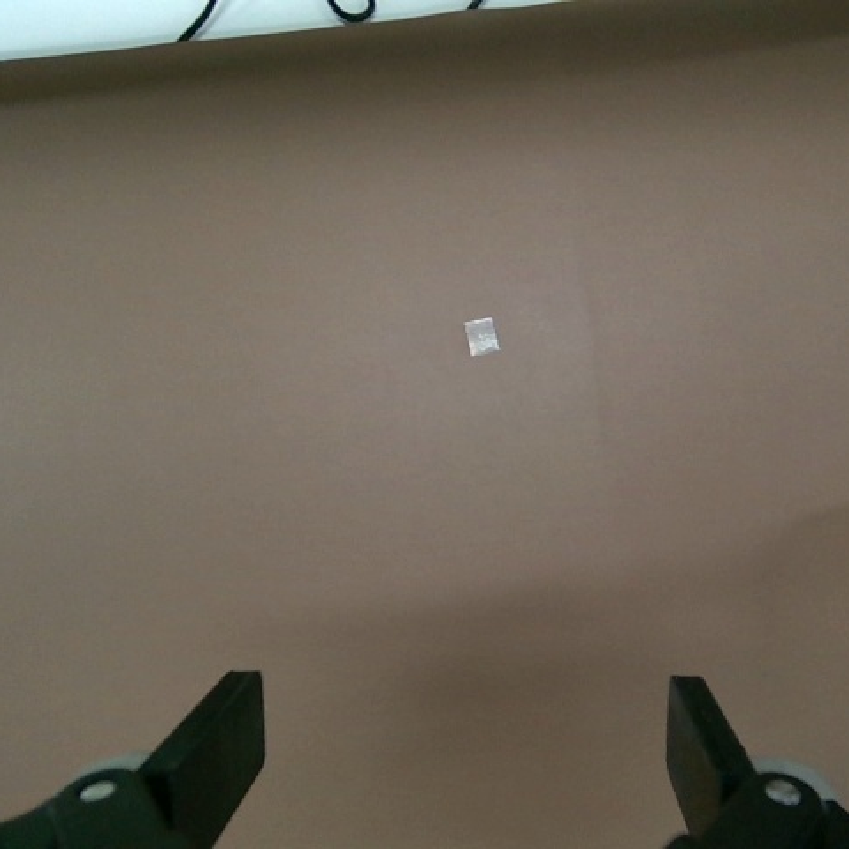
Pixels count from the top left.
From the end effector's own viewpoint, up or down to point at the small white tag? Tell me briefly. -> Up.
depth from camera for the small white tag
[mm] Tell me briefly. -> 568 mm or so.
